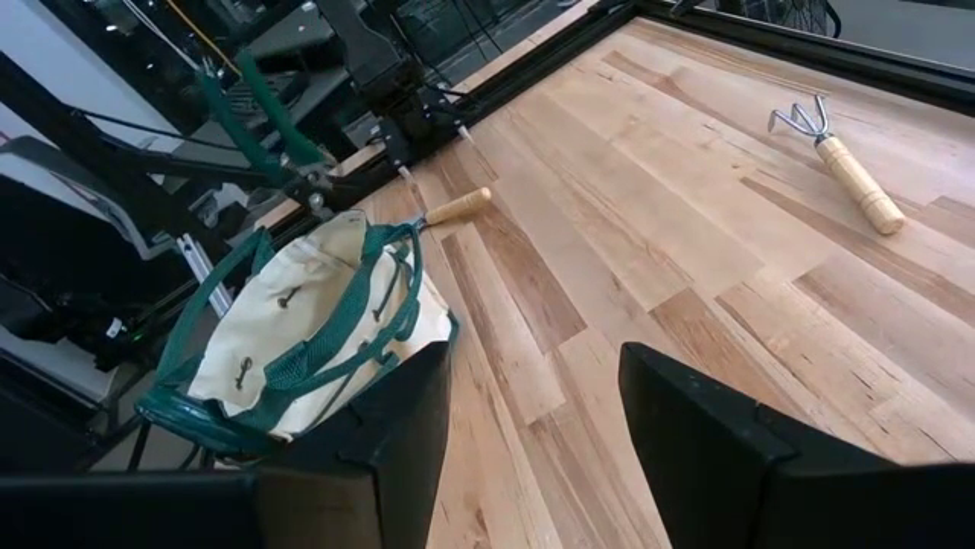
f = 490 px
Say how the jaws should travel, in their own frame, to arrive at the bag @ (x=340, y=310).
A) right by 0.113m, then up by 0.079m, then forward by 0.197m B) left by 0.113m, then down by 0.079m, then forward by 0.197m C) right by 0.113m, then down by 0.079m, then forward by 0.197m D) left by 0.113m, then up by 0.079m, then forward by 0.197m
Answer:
B) left by 0.113m, then down by 0.079m, then forward by 0.197m
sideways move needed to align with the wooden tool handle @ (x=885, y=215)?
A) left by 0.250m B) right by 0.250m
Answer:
B) right by 0.250m
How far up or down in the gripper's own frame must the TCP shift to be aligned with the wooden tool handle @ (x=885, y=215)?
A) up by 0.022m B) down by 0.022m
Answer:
B) down by 0.022m
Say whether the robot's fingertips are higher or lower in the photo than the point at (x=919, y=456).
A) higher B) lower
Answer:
A) higher
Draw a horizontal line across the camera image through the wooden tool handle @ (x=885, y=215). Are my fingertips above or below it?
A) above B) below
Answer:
B) below
